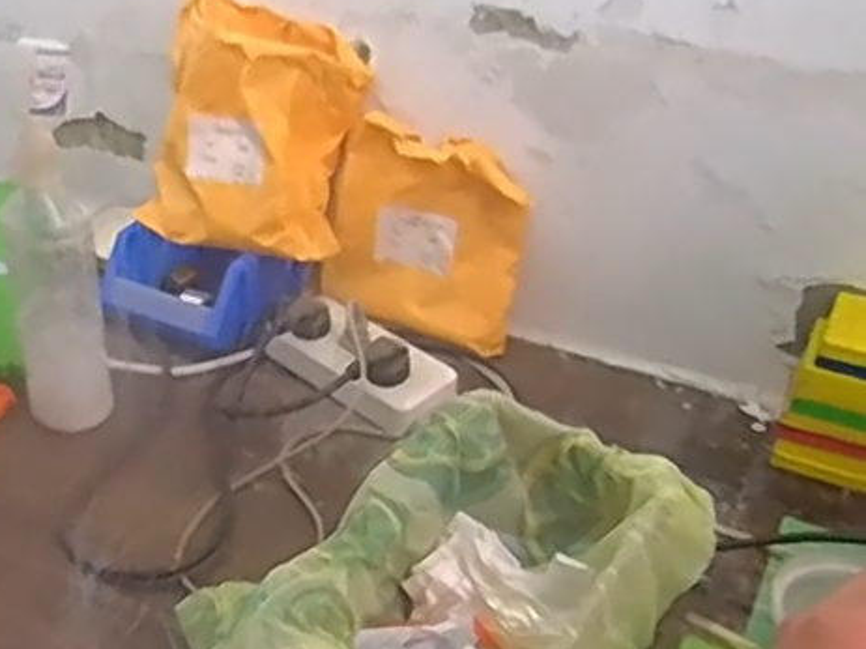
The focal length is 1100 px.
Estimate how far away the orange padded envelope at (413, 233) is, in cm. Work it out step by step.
Endpoints: (330, 198), (523, 258)
Real size ≈ 16.6 cm
Size in the image = √((523 − 330)² + (258 − 198)²) = 202 px
Depth = focal length × real size ÷ size in the image = 1100 × 16.6 ÷ 202 = 90.4 cm
